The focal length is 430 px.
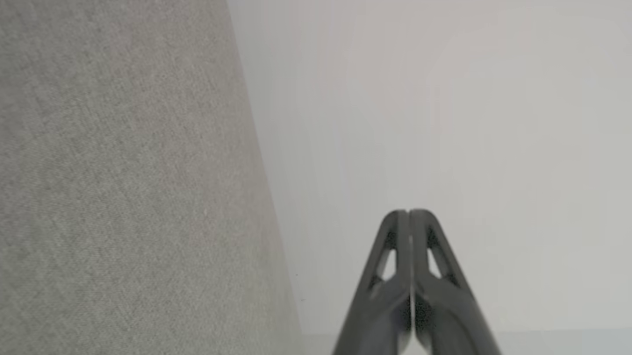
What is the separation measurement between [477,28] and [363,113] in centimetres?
19.2

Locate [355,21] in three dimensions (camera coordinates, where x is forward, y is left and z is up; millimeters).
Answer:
(537, -49, 197)

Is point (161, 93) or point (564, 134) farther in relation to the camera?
point (564, 134)

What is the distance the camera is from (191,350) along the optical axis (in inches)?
11.13

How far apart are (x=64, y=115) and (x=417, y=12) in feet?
1.397

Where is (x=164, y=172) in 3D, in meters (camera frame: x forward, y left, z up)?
(0.255, 0.079, 0.003)

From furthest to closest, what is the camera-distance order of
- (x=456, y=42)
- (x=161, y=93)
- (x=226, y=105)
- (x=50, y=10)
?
(x=456, y=42) > (x=226, y=105) > (x=161, y=93) > (x=50, y=10)

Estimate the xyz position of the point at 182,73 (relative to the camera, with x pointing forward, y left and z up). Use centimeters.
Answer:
(27.5, 7.7, 6.2)

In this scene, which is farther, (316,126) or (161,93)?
(316,126)

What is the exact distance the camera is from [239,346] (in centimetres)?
35.1

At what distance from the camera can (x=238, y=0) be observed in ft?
1.819

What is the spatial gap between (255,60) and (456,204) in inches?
14.00

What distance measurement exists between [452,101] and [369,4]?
0.539ft

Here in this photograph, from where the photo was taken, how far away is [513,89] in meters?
0.524

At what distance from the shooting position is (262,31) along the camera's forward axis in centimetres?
57.4

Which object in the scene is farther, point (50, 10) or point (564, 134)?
point (564, 134)

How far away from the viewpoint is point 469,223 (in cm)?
65.3

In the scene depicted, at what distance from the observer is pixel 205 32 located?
0.999 ft

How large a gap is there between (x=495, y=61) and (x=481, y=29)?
4.6cm

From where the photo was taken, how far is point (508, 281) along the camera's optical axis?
2.259 feet

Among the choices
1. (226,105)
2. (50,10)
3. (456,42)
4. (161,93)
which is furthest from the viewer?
(456,42)

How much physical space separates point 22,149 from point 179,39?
12.1cm

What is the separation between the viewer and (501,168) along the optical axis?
23.16 inches
